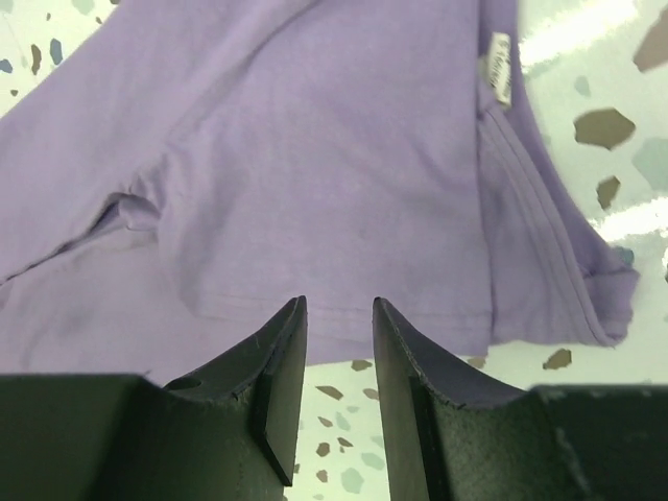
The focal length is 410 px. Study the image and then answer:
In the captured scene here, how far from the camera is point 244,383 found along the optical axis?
71 millimetres

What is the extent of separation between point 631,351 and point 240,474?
190mm

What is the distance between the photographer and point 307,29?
0.200 meters

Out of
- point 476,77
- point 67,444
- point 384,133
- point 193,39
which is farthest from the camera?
point 193,39

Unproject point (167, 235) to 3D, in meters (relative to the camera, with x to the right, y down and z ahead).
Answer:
(-0.115, -0.014, 0.269)

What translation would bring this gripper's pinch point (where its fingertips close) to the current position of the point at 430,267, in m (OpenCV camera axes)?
(0.046, -0.012, 0.060)

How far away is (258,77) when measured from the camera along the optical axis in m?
0.218

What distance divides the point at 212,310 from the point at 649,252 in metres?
0.245

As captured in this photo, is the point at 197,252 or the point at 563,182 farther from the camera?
the point at 197,252

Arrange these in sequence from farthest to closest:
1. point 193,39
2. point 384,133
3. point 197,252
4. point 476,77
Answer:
1. point 197,252
2. point 193,39
3. point 384,133
4. point 476,77

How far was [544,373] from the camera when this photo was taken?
203 mm

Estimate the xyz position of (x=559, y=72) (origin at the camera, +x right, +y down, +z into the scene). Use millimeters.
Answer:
(89, -75, 166)

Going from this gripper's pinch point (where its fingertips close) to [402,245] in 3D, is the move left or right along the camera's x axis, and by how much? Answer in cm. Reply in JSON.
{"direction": "right", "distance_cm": 3.2}

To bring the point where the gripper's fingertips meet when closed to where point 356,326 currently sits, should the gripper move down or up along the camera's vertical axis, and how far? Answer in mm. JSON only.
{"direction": "down", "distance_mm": 22}

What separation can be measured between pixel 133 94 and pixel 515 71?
0.719ft

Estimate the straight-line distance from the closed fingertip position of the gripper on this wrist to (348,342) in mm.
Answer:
99

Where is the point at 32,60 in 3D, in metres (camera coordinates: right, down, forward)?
(-0.213, -0.135, 0.279)

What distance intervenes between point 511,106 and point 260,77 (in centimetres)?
12.7

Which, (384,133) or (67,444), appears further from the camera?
(384,133)

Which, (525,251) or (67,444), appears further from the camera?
(525,251)

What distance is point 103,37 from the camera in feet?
0.813

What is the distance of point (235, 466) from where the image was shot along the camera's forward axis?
0.197 feet

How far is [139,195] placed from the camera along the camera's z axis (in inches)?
10.19

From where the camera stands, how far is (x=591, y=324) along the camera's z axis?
166 mm

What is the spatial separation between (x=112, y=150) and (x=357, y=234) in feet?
0.589

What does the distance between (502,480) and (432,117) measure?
174 mm

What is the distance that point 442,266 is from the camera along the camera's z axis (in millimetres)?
206
